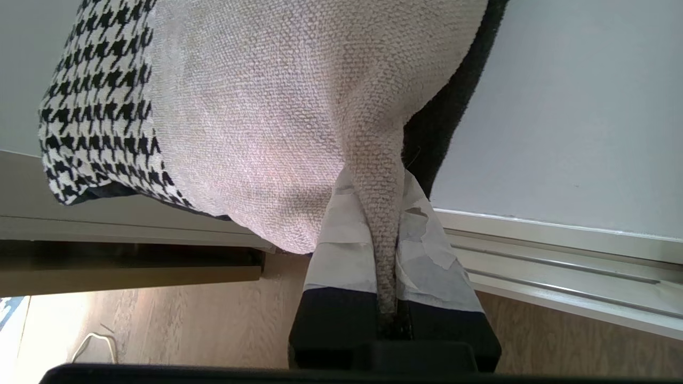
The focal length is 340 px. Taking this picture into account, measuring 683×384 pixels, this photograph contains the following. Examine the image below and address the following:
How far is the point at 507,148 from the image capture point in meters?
0.60

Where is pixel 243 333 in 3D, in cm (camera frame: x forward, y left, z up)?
(103.9, 30.0, -42.4)

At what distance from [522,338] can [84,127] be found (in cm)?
69.8

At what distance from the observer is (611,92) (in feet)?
1.70

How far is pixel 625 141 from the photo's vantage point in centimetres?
50.5

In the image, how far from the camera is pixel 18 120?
0.45 meters

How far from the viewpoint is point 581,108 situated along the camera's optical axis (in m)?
0.54

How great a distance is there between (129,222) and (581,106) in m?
0.77

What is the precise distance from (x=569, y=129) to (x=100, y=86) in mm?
617

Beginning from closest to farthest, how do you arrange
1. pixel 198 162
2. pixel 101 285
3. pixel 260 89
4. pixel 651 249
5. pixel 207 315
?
pixel 260 89, pixel 198 162, pixel 651 249, pixel 101 285, pixel 207 315

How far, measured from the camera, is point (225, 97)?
0.16 metres

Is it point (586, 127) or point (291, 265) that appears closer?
point (586, 127)

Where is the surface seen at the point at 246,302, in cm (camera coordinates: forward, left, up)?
(103.1, 28.9, -32.7)

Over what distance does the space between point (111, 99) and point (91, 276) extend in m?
0.58

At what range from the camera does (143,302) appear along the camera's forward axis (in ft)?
4.63

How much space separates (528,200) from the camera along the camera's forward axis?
0.57m

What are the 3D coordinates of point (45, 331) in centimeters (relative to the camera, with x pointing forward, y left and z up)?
(200.7, 173.9, -81.2)

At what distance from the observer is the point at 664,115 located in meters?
0.48

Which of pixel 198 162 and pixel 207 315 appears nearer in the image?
pixel 198 162

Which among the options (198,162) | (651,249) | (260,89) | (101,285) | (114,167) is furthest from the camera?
(101,285)

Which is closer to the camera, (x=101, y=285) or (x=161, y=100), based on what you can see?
(x=161, y=100)

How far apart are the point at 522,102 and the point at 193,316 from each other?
3.888ft

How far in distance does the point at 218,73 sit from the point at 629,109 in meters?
0.59
